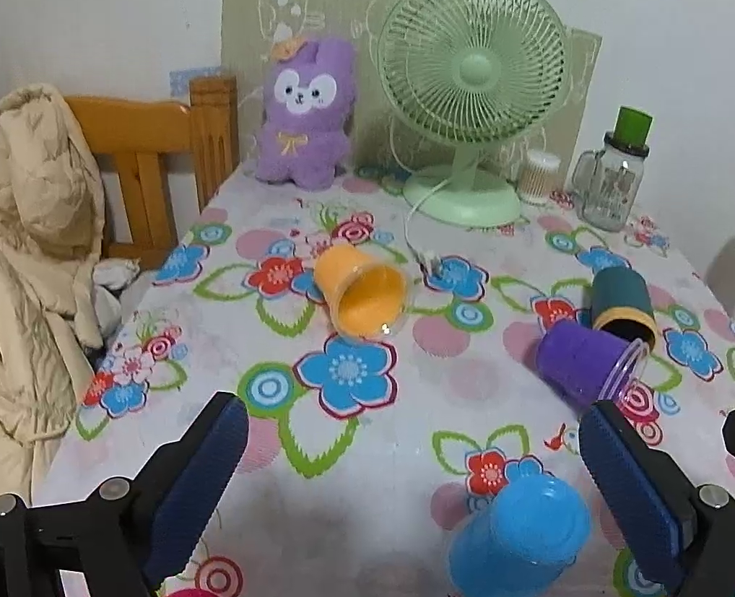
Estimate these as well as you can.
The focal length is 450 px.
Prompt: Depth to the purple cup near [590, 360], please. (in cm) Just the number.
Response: 30.5

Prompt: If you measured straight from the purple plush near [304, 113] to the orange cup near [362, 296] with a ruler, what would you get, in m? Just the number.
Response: 0.294

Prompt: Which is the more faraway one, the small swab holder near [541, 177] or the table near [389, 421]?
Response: small swab holder

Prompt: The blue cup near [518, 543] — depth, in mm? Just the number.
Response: 176

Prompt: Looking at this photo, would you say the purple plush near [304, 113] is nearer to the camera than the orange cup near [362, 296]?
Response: No

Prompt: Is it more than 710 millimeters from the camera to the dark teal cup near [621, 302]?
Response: No

